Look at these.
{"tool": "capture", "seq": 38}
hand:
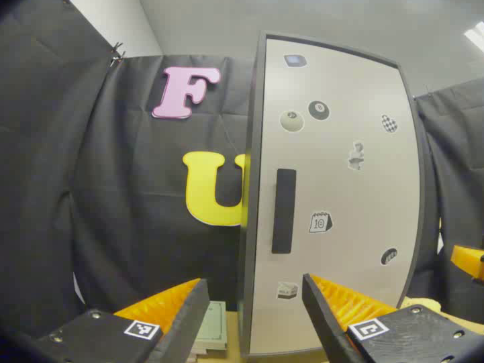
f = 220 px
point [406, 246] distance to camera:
35.0 cm
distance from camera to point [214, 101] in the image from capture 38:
84.4 cm
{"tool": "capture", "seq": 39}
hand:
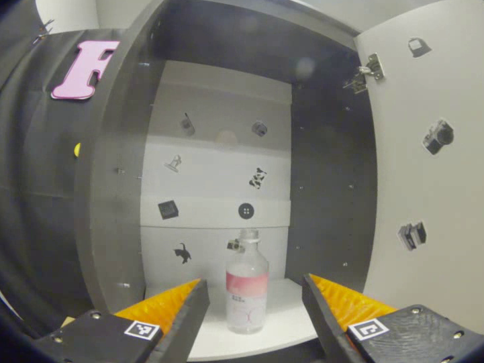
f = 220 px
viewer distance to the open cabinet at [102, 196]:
17.4 cm
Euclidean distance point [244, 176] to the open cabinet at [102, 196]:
36.7 cm
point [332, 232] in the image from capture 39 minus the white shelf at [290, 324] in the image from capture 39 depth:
9.0 cm
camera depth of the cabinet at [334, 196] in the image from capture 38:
35.8 cm
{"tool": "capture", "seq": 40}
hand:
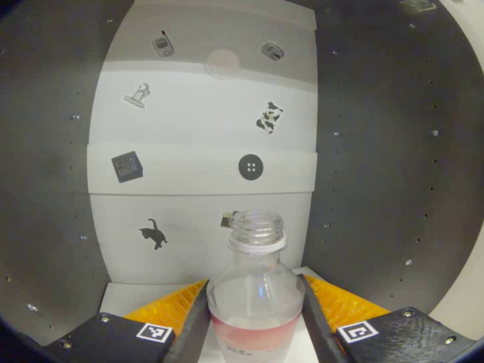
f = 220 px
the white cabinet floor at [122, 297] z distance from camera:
25.1 cm
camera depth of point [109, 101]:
24.4 cm
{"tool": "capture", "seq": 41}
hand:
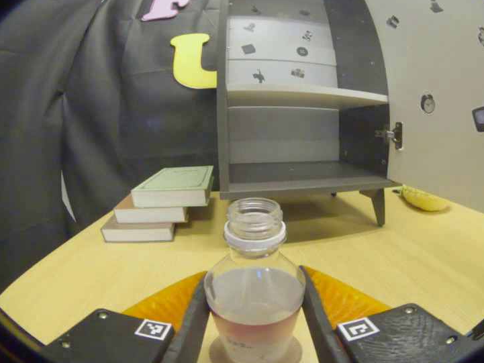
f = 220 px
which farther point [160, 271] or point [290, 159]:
point [290, 159]
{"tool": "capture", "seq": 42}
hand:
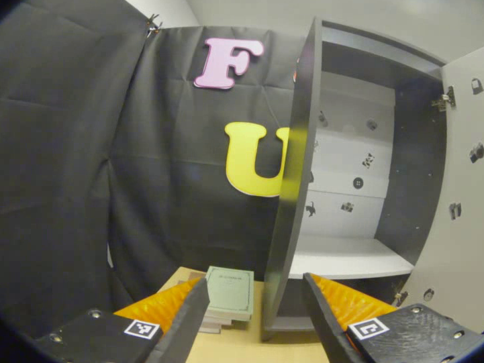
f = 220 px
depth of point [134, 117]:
85.7 cm
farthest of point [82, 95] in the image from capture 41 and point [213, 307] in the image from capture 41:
point [82, 95] in the image from capture 41
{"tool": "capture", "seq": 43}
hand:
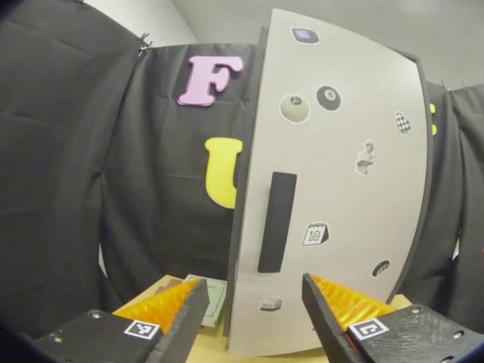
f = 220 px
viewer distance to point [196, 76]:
95.2 cm
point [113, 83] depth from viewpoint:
88.5 cm
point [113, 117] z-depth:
93.0 cm
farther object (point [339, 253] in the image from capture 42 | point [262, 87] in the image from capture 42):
point [262, 87] in the image from capture 42
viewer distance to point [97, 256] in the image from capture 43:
82.9 cm
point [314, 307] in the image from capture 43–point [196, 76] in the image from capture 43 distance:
112.7 cm
